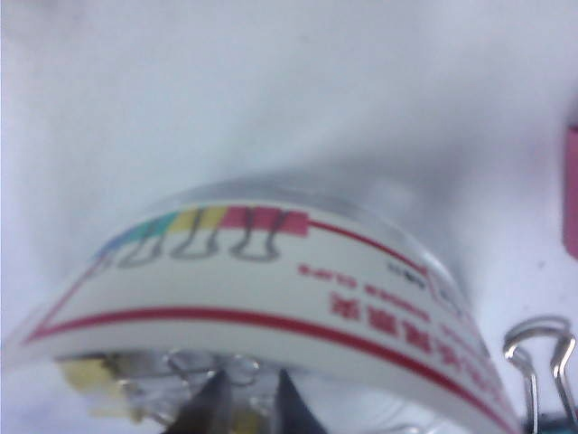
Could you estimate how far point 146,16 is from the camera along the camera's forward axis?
2.78 inches

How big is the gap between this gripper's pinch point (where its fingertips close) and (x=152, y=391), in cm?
3.4

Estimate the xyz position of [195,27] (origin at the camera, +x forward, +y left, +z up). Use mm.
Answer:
(71, 17, 32)

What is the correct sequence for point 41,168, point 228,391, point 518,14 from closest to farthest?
1. point 518,14
2. point 41,168
3. point 228,391

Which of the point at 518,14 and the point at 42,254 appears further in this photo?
the point at 42,254

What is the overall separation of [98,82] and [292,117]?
0.036 metres

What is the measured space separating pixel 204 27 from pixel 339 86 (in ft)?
0.082

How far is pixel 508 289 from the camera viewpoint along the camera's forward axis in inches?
3.48

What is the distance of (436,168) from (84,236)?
77 millimetres

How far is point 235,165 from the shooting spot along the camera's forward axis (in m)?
0.081

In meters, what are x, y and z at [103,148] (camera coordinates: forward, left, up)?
(0.082, 0.038, 0.013)

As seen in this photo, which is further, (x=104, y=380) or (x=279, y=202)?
(x=104, y=380)

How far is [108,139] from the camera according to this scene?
81 mm

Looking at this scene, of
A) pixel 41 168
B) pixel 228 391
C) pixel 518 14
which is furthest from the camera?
pixel 228 391

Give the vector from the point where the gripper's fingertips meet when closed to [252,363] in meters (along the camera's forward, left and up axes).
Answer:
(0.008, 0.002, 0.000)

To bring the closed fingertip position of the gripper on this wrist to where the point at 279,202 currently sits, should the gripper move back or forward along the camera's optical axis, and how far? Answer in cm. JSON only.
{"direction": "back", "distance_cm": 2.0}

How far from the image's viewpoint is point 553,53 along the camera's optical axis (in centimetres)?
6.7

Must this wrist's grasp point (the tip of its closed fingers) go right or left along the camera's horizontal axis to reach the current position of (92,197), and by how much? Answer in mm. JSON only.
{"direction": "left", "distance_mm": 34}

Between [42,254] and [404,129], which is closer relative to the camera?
[404,129]

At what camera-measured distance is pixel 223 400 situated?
0.302 feet

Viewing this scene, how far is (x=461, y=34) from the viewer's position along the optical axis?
0.221ft

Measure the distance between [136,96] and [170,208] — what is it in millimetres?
23

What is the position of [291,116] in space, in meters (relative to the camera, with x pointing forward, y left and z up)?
(0.076, 0.001, 0.018)

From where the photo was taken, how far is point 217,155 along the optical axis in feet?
0.265

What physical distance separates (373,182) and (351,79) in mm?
20

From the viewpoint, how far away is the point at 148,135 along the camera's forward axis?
0.080 meters
